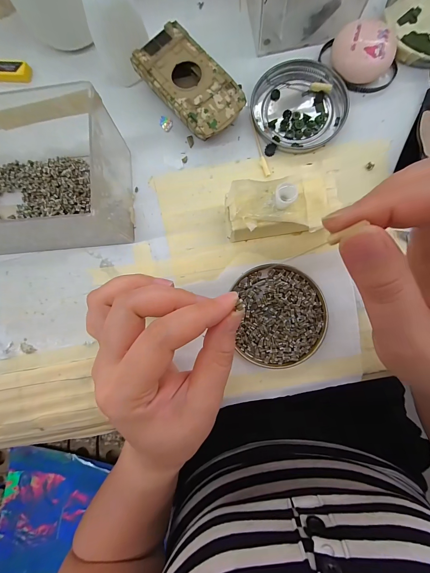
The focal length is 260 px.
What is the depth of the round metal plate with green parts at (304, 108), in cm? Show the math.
Edges: (249, 106), (349, 106)
Actual span ≈ 8.6 cm
Apparent span = 349 − 249 = 100 px
Depth = focal length × actual span ÷ apparent span = 260 × 8.6 ÷ 100 = 22.4 cm
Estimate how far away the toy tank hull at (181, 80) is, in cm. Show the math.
Edges: (150, 39), (230, 124)
Actual span ≈ 10.0 cm
Apparent span = √((230 − 150)² + (124 − 39)²) = 117 px
Depth = focal length × actual span ÷ apparent span = 260 × 10.0 ÷ 117 = 22.2 cm
